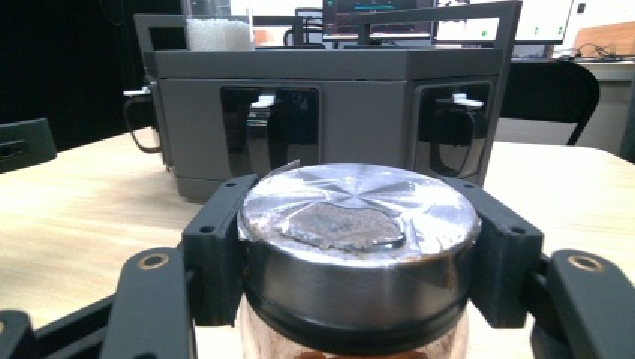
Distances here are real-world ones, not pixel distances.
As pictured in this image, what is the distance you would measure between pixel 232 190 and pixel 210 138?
14.7cm

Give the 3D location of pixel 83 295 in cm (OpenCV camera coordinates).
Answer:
(-13.2, 6.6, 18.3)

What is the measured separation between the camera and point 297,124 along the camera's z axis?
199 mm

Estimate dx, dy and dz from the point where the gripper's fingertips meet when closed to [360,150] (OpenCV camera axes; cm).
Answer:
(1.7, -2.4, 8.3)

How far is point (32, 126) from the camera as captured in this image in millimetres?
182

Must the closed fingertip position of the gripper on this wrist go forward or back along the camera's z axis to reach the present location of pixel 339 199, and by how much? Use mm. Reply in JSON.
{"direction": "back", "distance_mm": 27}

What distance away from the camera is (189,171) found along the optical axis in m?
0.25

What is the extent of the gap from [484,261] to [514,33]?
0.19 meters

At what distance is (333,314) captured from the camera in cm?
6.4

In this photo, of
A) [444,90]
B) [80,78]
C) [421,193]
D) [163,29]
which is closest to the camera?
[421,193]

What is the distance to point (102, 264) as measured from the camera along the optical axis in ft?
0.69

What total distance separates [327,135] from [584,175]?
0.28 metres

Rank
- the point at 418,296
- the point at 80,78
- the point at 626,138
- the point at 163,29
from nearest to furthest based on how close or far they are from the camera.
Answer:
the point at 418,296 < the point at 163,29 < the point at 626,138 < the point at 80,78

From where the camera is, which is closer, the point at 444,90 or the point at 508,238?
the point at 508,238

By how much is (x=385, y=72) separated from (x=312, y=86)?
4.2 cm

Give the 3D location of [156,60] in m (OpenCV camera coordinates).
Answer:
(-0.109, -0.081, 0.221)

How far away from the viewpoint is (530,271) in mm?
72

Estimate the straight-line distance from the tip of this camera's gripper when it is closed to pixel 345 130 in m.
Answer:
0.09

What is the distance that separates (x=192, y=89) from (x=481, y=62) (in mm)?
188

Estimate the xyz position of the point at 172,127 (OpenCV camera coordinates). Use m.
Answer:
(-0.104, -0.037, 0.235)

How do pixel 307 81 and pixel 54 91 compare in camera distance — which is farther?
pixel 54 91

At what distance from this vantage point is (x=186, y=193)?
25.7 centimetres

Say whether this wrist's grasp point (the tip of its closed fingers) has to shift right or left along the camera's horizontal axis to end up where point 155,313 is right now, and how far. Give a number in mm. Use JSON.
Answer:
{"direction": "left", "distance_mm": 36}

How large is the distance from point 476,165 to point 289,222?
20.4cm

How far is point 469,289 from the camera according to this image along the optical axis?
0.08 m

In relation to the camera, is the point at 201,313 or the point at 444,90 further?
the point at 444,90

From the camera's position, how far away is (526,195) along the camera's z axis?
0.27m
